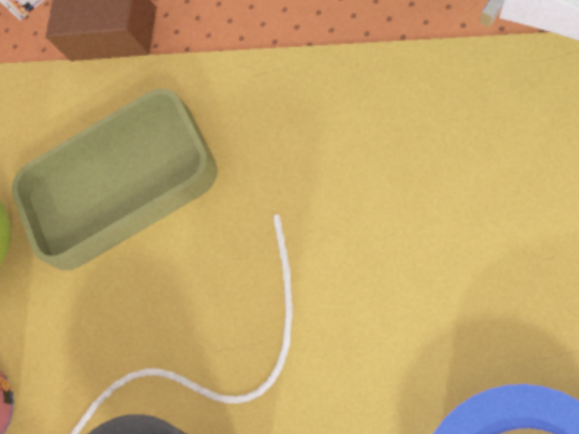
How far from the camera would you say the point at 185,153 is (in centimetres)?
63.6

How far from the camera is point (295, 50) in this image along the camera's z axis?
0.642 meters

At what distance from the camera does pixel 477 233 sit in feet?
1.810

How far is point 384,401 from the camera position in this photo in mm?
533

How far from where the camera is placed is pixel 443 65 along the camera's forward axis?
1.972 feet

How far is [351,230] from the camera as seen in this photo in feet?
1.901

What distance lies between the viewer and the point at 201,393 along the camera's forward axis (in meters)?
0.568

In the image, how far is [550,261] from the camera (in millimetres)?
531
